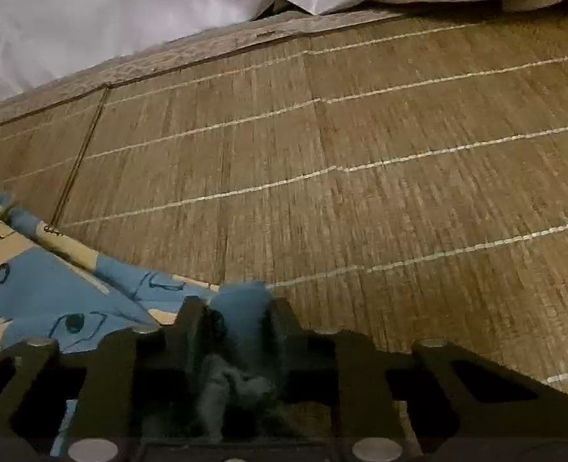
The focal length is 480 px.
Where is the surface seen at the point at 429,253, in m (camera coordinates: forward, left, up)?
(0.199, -0.061, -0.010)

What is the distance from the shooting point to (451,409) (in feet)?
0.23

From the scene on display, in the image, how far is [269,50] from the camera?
1.159 ft

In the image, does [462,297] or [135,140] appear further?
[135,140]

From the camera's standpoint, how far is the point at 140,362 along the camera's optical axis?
8.4cm

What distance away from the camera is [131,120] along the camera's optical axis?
12.92 inches

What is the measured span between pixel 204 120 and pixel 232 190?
7.7 cm

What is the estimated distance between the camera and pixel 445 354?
0.284ft

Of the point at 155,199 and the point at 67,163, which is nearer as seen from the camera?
the point at 155,199

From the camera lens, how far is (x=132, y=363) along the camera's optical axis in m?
0.08

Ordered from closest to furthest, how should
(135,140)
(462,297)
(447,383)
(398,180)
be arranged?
(447,383)
(462,297)
(398,180)
(135,140)

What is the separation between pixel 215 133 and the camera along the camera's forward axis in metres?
0.29

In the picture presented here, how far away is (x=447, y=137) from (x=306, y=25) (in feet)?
0.58

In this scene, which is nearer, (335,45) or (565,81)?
(565,81)

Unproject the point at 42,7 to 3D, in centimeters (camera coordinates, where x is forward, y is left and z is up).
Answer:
(36.5, 21.6, 20.1)

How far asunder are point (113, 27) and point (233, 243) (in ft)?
0.93

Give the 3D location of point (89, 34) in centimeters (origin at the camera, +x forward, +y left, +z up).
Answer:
(39.2, 17.7, 17.9)

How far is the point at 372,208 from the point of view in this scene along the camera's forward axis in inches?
8.76

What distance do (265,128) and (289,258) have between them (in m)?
0.10

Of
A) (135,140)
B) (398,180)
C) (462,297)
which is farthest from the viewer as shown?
(135,140)

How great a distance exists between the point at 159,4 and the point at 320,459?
412mm

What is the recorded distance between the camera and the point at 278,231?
0.740 ft

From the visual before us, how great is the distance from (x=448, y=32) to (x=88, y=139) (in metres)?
0.28
